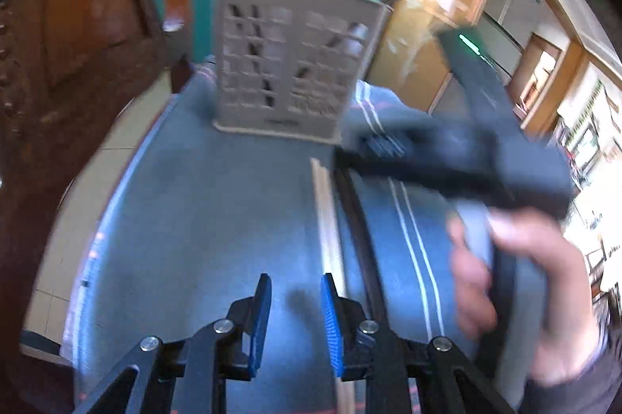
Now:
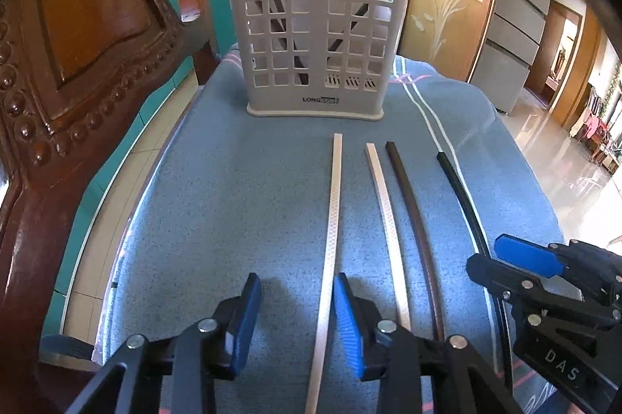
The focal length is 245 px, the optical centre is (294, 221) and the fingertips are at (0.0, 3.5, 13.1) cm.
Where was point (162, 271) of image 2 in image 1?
[132, 272]
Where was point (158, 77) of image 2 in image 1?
[139, 86]
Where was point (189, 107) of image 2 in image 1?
[162, 116]
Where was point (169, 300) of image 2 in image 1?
[139, 299]
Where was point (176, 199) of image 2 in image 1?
[146, 206]
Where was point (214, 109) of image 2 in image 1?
[184, 120]
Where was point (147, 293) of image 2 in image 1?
[117, 293]
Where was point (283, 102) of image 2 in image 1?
[248, 121]
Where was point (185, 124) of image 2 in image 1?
[158, 133]
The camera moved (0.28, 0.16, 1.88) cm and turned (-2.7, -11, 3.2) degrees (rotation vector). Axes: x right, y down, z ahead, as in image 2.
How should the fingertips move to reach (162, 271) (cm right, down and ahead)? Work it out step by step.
Same point in image 1: (132, 272)
Lens distortion: too large to triangulate
Depth by eye ~ 12.1 cm
Right of the camera ~ -7.4 cm
Down from the camera ~ 2.8 cm
Offset = (right, down, depth) - fingertips = (-7.4, 2.8, 12.1) - (0.0, 3.5, 13.1) = (-7.4, -0.7, -1.0) cm
Between the fingers? no
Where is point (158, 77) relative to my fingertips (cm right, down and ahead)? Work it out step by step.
Same point in image 1: (139, 86)
Lens distortion: too large to triangulate
Depth by eye ~ 14.3 cm
Right of the camera ~ -10.5 cm
Down from the camera ~ -11.1 cm
Offset = (right, down, depth) - fingertips = (-10.5, -11.1, 14.3) - (0.0, 3.5, 13.1) = (-10.5, -14.6, 1.2) cm
Between the fingers? no
